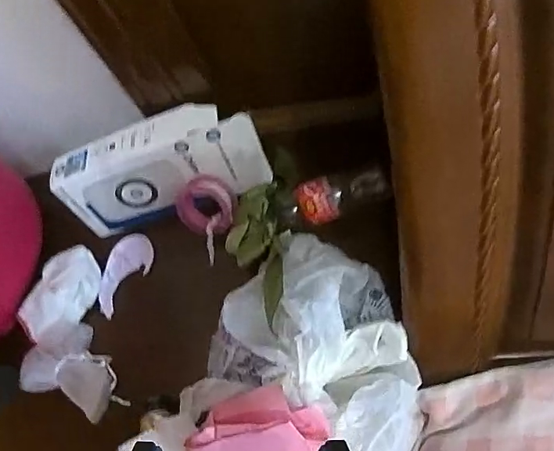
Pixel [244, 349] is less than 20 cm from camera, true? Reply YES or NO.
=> NO
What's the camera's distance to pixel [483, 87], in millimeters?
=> 168 mm
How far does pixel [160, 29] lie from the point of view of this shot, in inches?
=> 11.3 in
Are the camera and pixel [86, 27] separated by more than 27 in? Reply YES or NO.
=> NO
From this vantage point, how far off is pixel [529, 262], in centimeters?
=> 21.2 cm
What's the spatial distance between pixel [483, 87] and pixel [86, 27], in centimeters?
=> 23.3 cm
